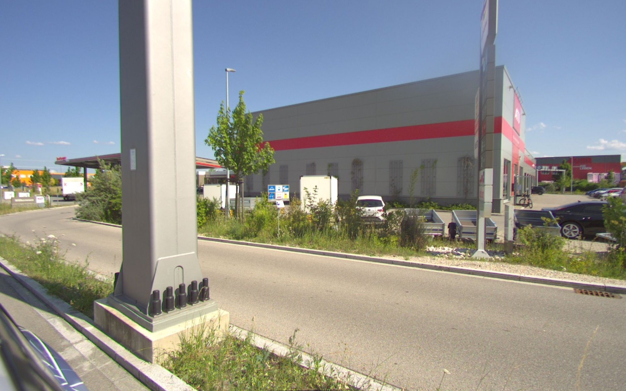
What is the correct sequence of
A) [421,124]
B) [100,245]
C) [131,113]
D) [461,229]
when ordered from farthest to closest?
1. [421,124]
2. [461,229]
3. [100,245]
4. [131,113]

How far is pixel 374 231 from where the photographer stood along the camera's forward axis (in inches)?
375

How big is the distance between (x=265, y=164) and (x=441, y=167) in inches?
549

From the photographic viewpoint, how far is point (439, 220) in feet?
35.2

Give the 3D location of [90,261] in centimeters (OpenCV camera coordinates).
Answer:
(-537, 160, 801)

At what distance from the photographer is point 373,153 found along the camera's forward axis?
25.6 m

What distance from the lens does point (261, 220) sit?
36.1 feet

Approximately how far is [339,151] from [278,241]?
19.1 meters

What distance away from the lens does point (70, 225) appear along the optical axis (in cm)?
1774

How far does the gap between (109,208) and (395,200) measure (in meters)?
19.3

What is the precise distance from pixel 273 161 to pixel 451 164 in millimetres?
13909

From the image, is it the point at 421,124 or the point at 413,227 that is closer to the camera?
the point at 413,227

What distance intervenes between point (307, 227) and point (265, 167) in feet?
12.1

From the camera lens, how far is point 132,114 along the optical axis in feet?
10.5

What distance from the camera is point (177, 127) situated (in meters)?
3.26

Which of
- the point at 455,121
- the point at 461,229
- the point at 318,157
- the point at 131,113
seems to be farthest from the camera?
the point at 318,157

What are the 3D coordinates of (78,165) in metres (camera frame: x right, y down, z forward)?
(-40.99, -5.10, 58.05)

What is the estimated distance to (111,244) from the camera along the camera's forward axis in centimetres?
1046

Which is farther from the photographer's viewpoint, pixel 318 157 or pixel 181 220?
pixel 318 157

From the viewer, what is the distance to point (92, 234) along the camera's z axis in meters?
13.4

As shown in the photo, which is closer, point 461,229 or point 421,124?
point 461,229

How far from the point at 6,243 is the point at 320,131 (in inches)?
870

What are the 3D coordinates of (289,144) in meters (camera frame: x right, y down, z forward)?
(-1.74, -4.60, 30.84)
